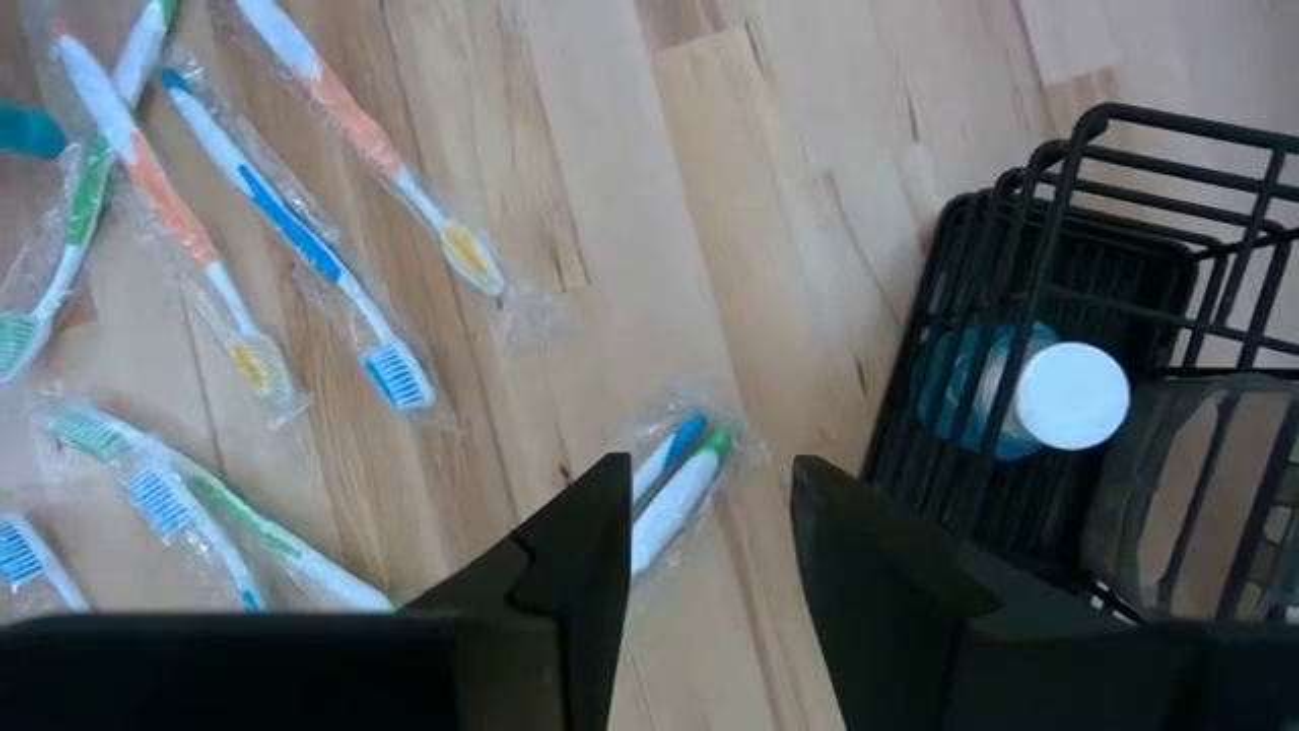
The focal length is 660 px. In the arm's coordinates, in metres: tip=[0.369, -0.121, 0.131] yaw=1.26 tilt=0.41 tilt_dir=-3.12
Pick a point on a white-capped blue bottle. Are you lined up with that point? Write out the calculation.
White-capped blue bottle: pixel (1026, 390)
Going straight down, the gripper lands at: (731, 425)
Error right in the picture ≈ 0.063 m
Error up in the picture ≈ 0.015 m
Picture right, in the arm's axes = (cos(yaw), sin(yaw)) = (cos(1.26), sin(1.26)) = (0.306, 0.952)
Picture up, in the arm's axes = (-sin(yaw), cos(yaw)) = (-0.952, 0.306)
Move = error right · picture right + error up · picture up = 0.063 · (0.306, 0.952) + 0.015 · (-0.952, 0.306) = (0.005, 0.065) m
Target = tip + move = (0.369, -0.121) + (0.005, 0.065) = (0.374, -0.056) m
Distance to move = √(0.005² + 0.065²) = 0.065 m
Lined up (within 0.02 m)? 0.065 ≥ 0.02, so no
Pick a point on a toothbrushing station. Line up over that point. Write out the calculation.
Toothbrushing station: pixel (1099, 386)
Going straight down, the gripper lands at: (731, 425)
Error right in the picture ≈ 0.078 m
Error up in the picture ≈ 0.016 m
Picture right, in the arm's axes = (cos(yaw), sin(yaw)) = (cos(1.26), sin(1.26)) = (0.306, 0.952)
Picture up, in the arm's axes = (-sin(yaw), cos(yaw)) = (-0.952, 0.306)
Move = error right · picture right + error up · picture up = 0.078 · (0.306, 0.952) + 0.016 · (-0.952, 0.306) = (0.009, 0.079) m
Target = tip + move = (0.369, -0.121) + (0.009, 0.079) = (0.378, -0.042) m
Distance to move = √(0.009² + 0.079²) = 0.080 m
Already lined up (within 0.02 m)? 0.080 ≥ 0.02, so no
